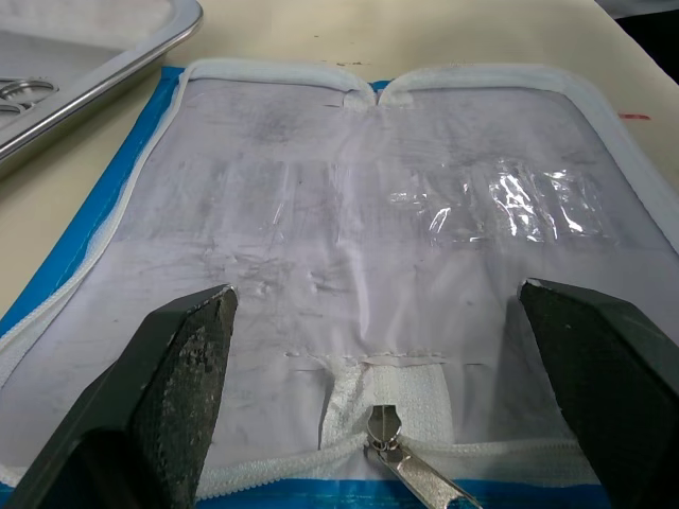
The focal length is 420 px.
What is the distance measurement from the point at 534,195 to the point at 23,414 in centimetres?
14.8

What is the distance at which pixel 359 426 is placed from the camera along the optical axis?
9.0 centimetres

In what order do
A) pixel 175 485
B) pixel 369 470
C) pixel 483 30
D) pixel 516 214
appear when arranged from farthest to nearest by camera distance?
pixel 483 30, pixel 516 214, pixel 369 470, pixel 175 485

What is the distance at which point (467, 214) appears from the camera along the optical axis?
12.8 cm

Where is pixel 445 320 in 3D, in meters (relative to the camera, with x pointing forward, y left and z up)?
(0.106, -0.026, -0.017)

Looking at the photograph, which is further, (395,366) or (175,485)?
(395,366)

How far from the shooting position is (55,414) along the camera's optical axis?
0.300 ft

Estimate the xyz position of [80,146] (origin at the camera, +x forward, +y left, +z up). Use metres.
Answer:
(0.167, 0.105, 0.043)

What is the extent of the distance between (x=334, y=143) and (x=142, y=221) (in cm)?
7.2

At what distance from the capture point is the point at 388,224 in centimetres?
12.8

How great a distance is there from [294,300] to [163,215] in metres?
0.06

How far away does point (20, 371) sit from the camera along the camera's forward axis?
9.8cm

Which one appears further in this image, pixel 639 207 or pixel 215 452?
pixel 639 207

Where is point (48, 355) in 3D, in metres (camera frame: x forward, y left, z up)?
(0.101, 0.071, -0.025)

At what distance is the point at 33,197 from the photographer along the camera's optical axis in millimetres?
149

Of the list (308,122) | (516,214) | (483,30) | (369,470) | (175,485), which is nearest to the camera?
(175,485)

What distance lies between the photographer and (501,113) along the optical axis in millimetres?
166

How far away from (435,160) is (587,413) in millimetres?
97

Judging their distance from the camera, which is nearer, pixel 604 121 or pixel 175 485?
pixel 175 485

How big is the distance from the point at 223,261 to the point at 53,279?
4.6cm

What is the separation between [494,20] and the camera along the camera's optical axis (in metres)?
0.25

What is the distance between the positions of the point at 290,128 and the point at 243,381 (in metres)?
0.10

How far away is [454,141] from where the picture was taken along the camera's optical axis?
0.505 feet
